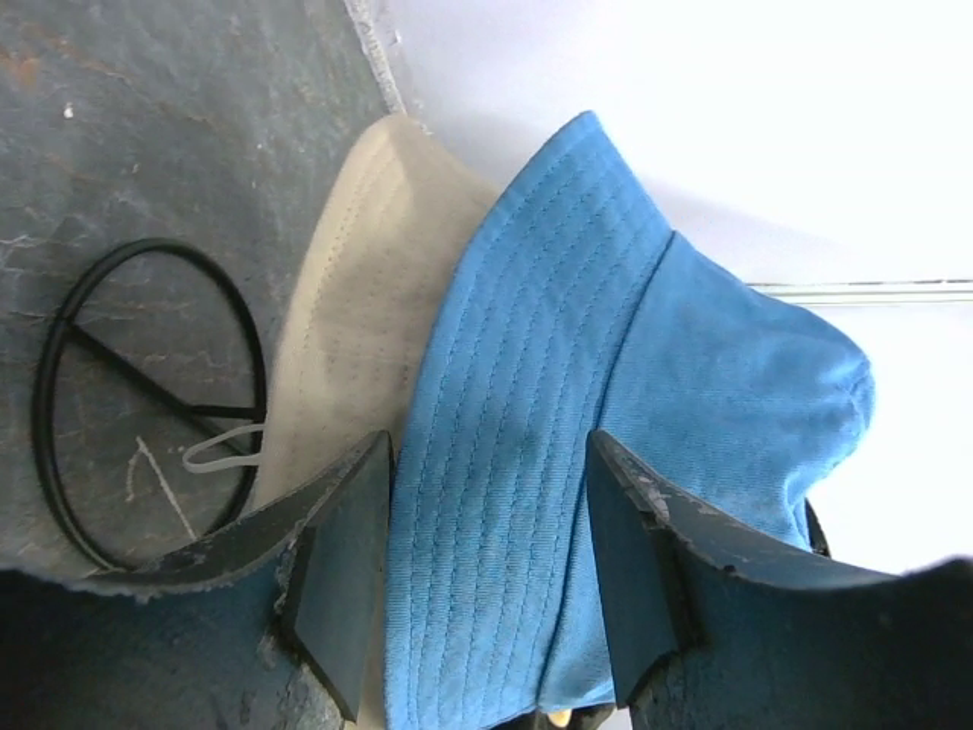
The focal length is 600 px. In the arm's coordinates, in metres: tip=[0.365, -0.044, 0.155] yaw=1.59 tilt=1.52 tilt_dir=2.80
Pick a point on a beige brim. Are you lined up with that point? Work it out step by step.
Beige brim: pixel (403, 212)
Spot straight below the gripper: (483, 440)
Error right in the picture ≈ -0.002 m
Error up in the picture ≈ 0.068 m
Picture right, in the arm's axes = (cos(yaw), sin(yaw)) = (cos(1.59), sin(1.59)) = (-0.019, 1.000)
Picture up, in the arm's axes = (-sin(yaw), cos(yaw)) = (-1.000, -0.019)
Move = error right × picture right + error up × picture up = -0.002 × (-0.019, 1.000) + 0.068 × (-1.000, -0.019) = (-0.068, -0.003) m
New position = tip + move = (0.365, -0.044) + (-0.068, -0.003) = (0.297, -0.047) m
Distance to move = √((-0.068)² + (-0.003)²) = 0.068 m
Lined up (within 0.02 m)? 0.068 ≥ 0.02, so no
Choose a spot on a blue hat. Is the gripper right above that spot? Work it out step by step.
Blue hat: pixel (586, 320)
Spot straight below the gripper: (483, 440)
Error right in the picture ≈ 0.011 m
Error up in the picture ≈ 0.036 m
Picture right, in the arm's axes = (cos(yaw), sin(yaw)) = (cos(1.59), sin(1.59)) = (-0.019, 1.000)
Picture up, in the arm's axes = (-sin(yaw), cos(yaw)) = (-1.000, -0.019)
Move = error right × picture right + error up × picture up = 0.011 × (-0.019, 1.000) + 0.036 × (-1.000, -0.019) = (-0.036, 0.010) m
New position = tip + move = (0.365, -0.044) + (-0.036, 0.010) = (0.329, -0.034) m
Distance to move = √((-0.036)² + 0.010²) = 0.037 m
Lined up (within 0.02 m)? 0.037 ≥ 0.02, so no
